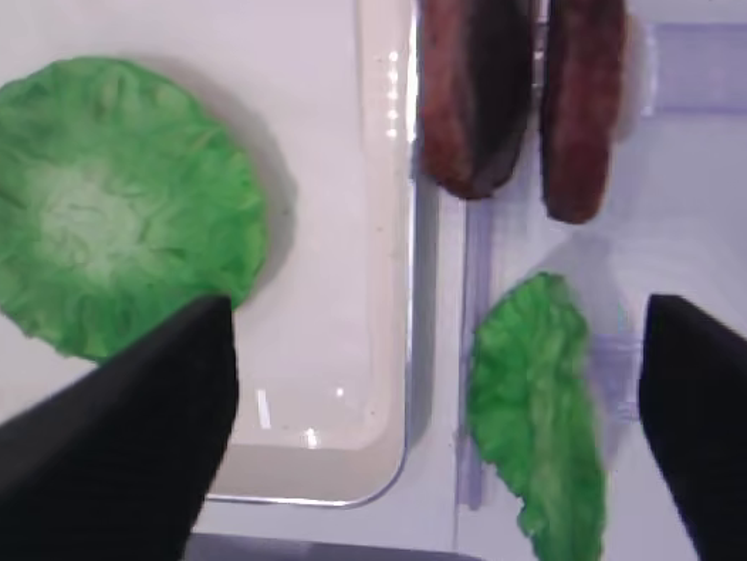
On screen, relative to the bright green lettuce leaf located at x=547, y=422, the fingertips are higher.
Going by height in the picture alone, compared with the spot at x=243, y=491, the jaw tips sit higher.
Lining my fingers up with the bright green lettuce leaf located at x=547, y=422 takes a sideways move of 4 centimeters to the right.
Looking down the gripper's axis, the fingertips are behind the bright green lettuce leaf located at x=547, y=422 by 8 centimeters.
